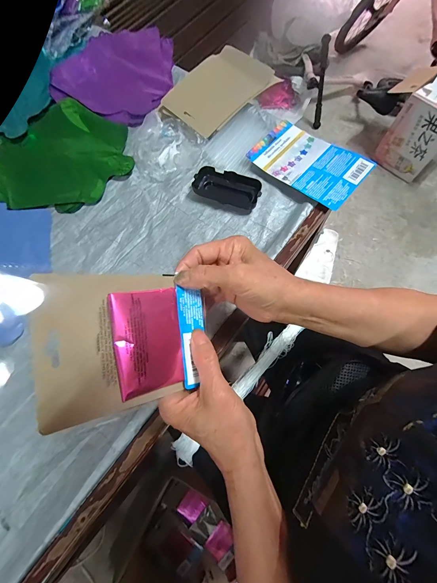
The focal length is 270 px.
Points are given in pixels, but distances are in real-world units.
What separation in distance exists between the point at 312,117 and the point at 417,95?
51.5 centimetres

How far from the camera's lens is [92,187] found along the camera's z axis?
467mm

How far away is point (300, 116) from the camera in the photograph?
1486 mm

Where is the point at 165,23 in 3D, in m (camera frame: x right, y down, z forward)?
(-0.338, -1.716, 1.738)

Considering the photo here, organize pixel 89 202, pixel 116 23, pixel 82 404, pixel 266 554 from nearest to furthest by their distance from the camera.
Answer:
pixel 82 404, pixel 266 554, pixel 89 202, pixel 116 23

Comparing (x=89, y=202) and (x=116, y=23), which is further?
(x=116, y=23)

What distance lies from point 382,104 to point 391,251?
2.460ft

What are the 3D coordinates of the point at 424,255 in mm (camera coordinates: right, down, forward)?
(895, -158, 1182)

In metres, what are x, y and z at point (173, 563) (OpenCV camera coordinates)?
(-0.131, 0.798, 0.796)

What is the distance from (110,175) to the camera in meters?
0.471

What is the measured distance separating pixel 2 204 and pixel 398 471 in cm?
64.2

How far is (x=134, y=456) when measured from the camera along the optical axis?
32.9 centimetres

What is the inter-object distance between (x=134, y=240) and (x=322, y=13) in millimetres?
1651

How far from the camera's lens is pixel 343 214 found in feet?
4.132

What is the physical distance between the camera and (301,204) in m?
0.442

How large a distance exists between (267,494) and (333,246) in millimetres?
932

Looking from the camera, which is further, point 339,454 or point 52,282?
point 339,454

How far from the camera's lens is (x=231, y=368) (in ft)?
3.492

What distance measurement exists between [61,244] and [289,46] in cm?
180.6

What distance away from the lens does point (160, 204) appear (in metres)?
0.465

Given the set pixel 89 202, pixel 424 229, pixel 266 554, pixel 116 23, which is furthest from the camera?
pixel 116 23

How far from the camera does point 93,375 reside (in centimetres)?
21.8

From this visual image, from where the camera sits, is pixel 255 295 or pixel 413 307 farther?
pixel 413 307
